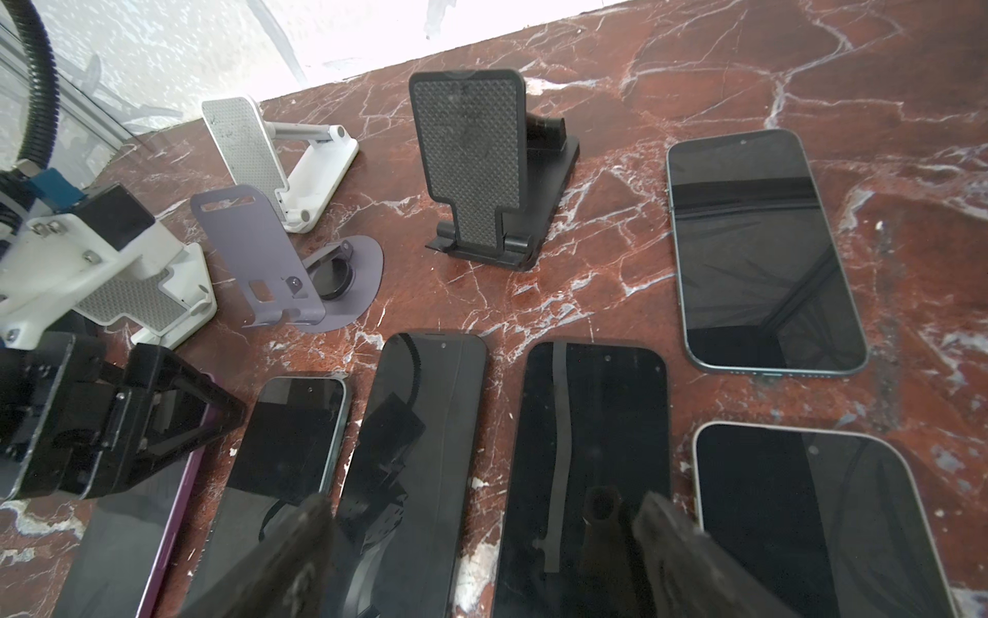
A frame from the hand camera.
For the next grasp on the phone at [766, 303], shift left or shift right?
Right
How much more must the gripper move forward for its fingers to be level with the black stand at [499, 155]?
Approximately 13.8 cm
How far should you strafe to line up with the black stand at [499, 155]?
Right: 1.2 cm
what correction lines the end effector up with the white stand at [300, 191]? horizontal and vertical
Left: 16.8 cm, up: 3.4 cm
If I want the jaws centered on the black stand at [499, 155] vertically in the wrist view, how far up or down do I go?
Up: 7.3 cm
